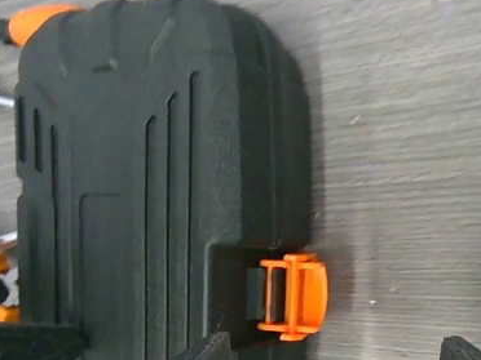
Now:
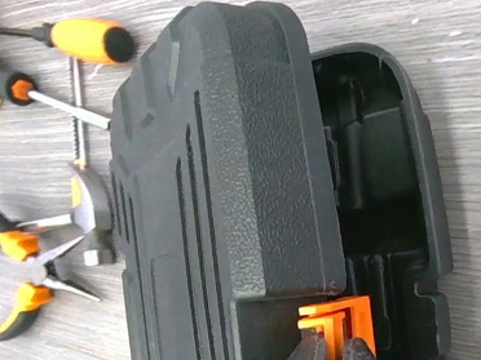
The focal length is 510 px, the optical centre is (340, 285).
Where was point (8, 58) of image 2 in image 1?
out of view
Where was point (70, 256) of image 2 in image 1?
hidden
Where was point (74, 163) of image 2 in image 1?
hidden
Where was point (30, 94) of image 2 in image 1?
out of view
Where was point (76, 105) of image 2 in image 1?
hidden
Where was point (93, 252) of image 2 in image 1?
hidden
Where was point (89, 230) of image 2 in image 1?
hidden
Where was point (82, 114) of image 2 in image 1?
hidden
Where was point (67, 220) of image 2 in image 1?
hidden
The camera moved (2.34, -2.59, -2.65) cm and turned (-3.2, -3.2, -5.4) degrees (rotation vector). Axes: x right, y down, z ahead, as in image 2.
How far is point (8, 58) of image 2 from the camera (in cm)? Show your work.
In image 1: out of view, so can't triangulate
Depth ≈ 40.6 cm
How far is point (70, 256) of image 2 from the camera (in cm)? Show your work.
In image 1: hidden, so can't triangulate
Depth ≈ 38.3 cm
